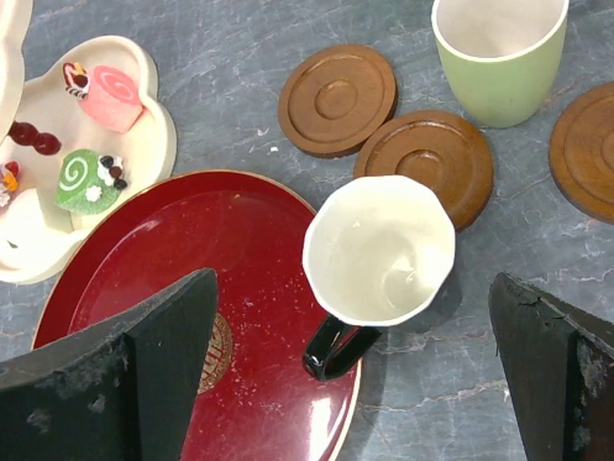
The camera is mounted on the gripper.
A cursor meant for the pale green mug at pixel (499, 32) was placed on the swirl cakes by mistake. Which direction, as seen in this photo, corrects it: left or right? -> right
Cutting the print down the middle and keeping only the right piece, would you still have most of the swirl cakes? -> no
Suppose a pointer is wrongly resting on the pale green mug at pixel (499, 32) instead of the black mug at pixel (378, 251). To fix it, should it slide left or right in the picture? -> left
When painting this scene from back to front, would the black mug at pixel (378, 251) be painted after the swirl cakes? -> yes
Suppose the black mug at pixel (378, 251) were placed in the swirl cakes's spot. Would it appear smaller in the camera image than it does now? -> yes
